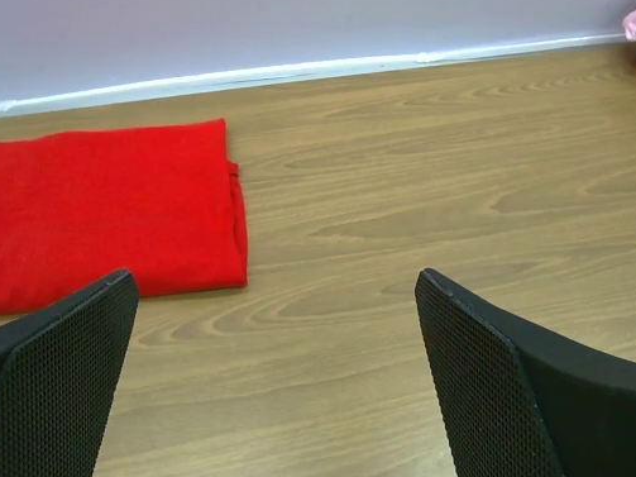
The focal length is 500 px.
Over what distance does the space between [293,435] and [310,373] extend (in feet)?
0.163

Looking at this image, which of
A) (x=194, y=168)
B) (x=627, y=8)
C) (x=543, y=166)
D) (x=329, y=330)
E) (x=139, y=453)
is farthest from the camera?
(x=627, y=8)

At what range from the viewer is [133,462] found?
0.360m

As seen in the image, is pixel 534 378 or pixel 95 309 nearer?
pixel 534 378

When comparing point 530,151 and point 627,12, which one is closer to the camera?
point 530,151

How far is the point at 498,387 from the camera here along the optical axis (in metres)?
0.095

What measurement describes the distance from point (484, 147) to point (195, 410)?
0.411 m

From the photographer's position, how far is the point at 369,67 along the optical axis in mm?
640

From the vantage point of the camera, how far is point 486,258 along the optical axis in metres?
0.478

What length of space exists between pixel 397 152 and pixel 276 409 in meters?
0.306

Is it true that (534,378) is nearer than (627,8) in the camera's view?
Yes

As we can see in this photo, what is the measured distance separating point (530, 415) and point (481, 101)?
23.07 inches

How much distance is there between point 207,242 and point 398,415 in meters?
0.215

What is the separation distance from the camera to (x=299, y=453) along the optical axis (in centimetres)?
37.1

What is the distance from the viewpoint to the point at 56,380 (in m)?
0.100

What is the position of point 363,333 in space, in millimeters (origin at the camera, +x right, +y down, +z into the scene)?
(38, 80, 427)

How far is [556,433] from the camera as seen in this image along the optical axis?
74mm

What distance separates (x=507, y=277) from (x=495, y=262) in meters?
0.018

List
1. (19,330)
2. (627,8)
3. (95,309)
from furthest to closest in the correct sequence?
(627,8) > (95,309) > (19,330)

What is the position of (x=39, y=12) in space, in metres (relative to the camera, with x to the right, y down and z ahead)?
(-0.304, -0.247, 0.513)

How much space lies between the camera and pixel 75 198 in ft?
1.518

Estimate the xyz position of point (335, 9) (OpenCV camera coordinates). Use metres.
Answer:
(0.021, -0.277, 0.589)

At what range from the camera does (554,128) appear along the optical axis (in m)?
0.587
